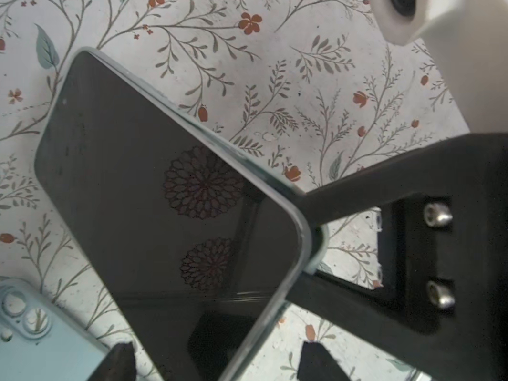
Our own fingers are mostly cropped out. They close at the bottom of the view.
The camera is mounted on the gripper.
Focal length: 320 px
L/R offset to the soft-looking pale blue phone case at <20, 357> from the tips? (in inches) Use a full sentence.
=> Measured sideways from the fingers, the position of the soft-looking pale blue phone case at <20, 357> is 5.0 inches to the left.
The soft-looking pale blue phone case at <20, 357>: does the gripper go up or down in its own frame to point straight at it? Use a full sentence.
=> To aim directly at the soft-looking pale blue phone case at <20, 357>, the end effector must shift, in its own frame, down.
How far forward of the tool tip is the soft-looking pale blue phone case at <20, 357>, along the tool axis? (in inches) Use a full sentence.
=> Ignoring sideways offset, the soft-looking pale blue phone case at <20, 357> is ahead of the fingertips along the gripper's pointing direction by 3.1 inches.
